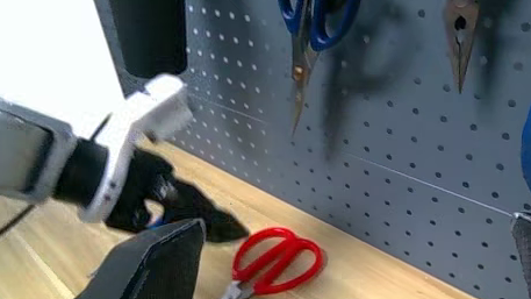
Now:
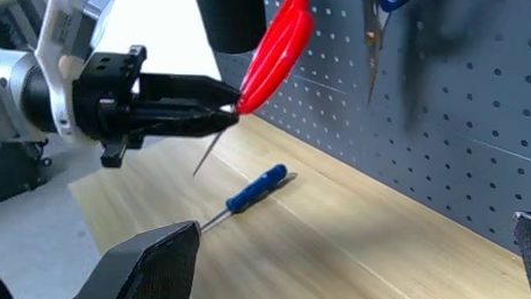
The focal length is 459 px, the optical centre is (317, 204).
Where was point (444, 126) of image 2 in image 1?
[364, 157]
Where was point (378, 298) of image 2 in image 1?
out of view
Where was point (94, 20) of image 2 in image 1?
moved
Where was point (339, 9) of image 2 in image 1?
[263, 43]
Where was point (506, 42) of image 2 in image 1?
[423, 86]
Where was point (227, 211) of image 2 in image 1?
hidden
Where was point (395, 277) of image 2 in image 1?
out of view
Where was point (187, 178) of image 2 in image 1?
hidden
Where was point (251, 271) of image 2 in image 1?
out of view
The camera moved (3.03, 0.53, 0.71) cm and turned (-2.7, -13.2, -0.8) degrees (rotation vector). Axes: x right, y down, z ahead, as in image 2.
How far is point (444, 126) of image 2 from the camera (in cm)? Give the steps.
Same point in image 1: (364, 157)
Lens distortion: small
With the camera's turn undone = (364, 157) rotated by (2.7, 13.2, 0.8) degrees = (477, 133)
Disparity in x = 477 − 444 = 33 px
Pixels from centre = 477 − 317 = 160 px
Depth = (focal length × move right − pixels from centre × move ahead) ÷ disparity = (459 × 3.03 − 160 × 0.71) ÷ 33 = (1390.77 − 113.6) ÷ 33 = 1277.17 ÷ 33 = 38.7 cm
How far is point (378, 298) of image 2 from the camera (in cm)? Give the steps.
Same point in image 1: out of view, so can't triangulate
Depth ≈ 39.8 cm
